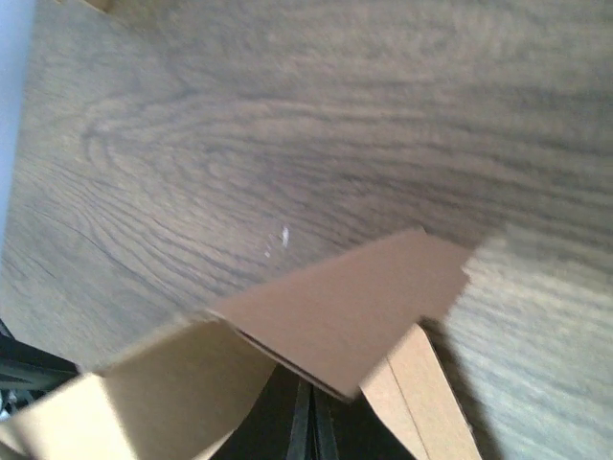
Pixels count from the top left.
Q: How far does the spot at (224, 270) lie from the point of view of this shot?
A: Somewhere near 25.1 cm.
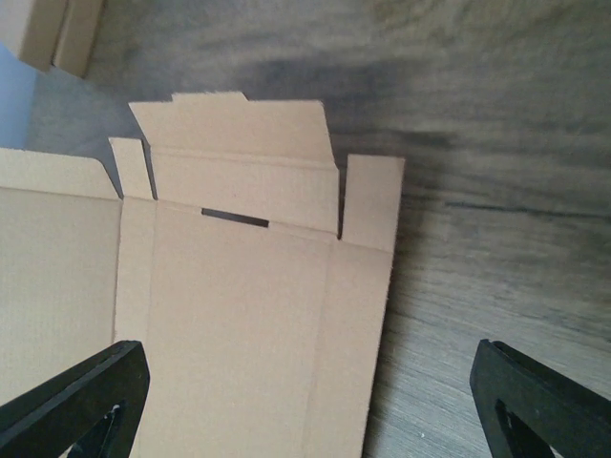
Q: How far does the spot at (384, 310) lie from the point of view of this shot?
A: Somewhere near 17.1 cm.
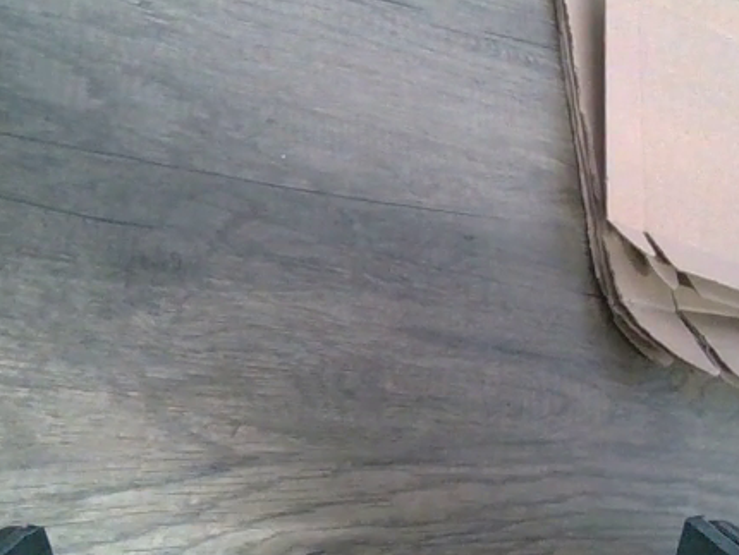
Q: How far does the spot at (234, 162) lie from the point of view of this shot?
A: Somewhere near 33.0 cm.
